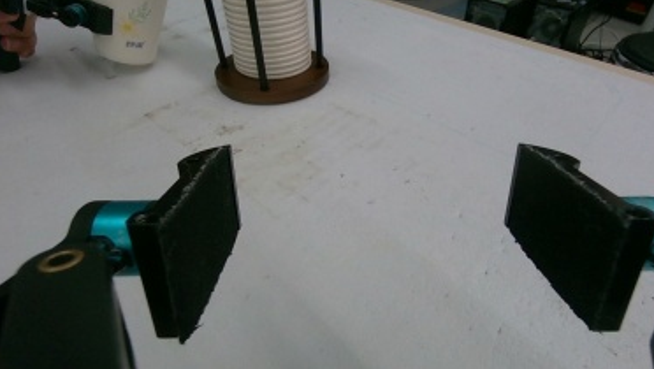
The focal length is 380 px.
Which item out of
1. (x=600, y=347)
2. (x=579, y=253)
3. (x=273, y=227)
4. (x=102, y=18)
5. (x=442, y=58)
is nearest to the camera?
(x=579, y=253)

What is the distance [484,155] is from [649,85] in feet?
0.71

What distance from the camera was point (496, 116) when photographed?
1.029 feet

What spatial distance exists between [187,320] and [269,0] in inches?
11.12

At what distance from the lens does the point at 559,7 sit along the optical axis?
1.43 m

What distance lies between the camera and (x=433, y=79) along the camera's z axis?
0.36m

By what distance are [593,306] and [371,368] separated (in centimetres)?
11.2

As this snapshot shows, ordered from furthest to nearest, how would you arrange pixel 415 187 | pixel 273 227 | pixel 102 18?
pixel 102 18 > pixel 415 187 > pixel 273 227

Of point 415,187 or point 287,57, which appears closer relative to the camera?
point 415,187

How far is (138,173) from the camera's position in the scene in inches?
10.67

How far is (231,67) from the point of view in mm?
365

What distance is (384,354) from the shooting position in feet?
0.56

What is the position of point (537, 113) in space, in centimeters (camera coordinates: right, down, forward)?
(17.8, -6.0, 31.7)

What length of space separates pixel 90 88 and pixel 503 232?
14.66 inches

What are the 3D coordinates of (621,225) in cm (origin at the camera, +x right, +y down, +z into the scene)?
(5.5, 0.8, 6.8)

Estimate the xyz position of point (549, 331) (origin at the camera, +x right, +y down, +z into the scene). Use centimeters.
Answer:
(10.6, 7.0, 17.6)

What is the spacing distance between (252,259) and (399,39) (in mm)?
332

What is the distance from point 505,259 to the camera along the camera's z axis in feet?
0.68

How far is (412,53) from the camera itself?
1.339 feet

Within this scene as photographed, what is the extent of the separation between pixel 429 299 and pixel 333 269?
5.3 centimetres

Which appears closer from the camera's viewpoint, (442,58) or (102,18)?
(102,18)

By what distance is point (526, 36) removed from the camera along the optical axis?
1570 millimetres

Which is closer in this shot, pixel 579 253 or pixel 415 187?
pixel 579 253
